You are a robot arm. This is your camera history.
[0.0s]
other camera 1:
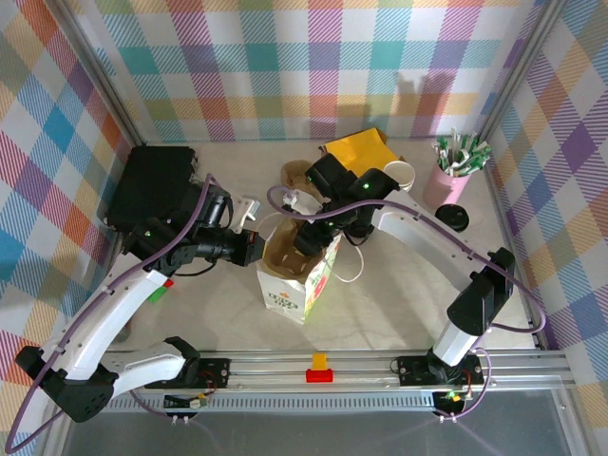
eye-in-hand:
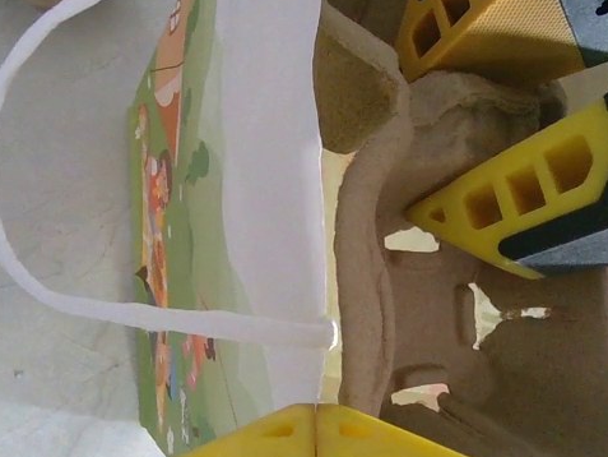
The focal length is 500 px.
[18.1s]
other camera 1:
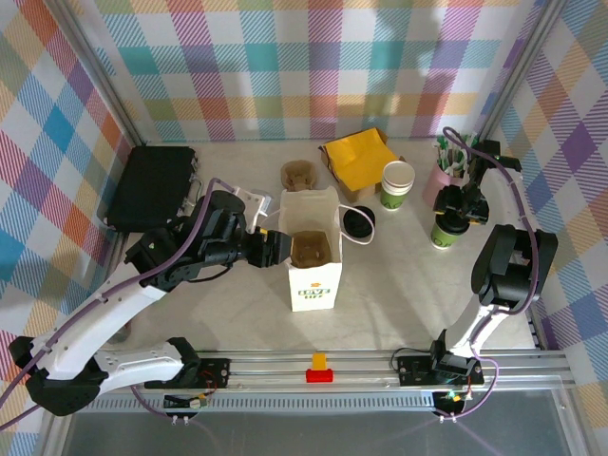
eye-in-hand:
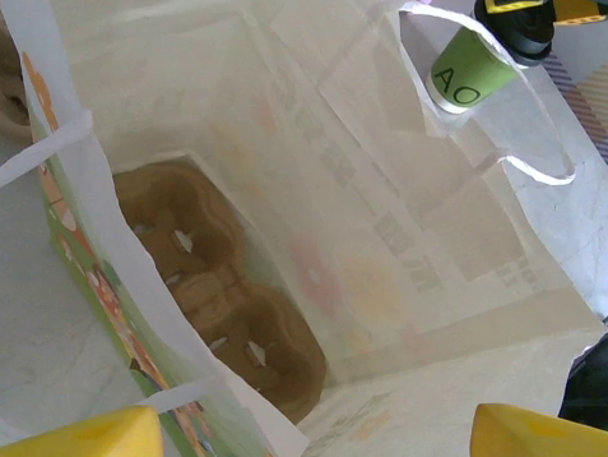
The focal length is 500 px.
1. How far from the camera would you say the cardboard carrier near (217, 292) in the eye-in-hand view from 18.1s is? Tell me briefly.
Roughly 0.355 m from the viewpoint.
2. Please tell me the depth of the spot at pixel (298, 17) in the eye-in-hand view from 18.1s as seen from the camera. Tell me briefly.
0.230 m.
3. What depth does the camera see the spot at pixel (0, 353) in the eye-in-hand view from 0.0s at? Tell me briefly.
Roughly 0.291 m.
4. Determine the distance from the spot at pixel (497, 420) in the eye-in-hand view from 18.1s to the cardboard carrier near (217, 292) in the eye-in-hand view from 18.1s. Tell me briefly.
0.290 m
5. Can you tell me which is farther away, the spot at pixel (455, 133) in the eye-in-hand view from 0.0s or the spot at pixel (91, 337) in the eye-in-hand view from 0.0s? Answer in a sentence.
It would be the spot at pixel (91, 337) in the eye-in-hand view from 0.0s.
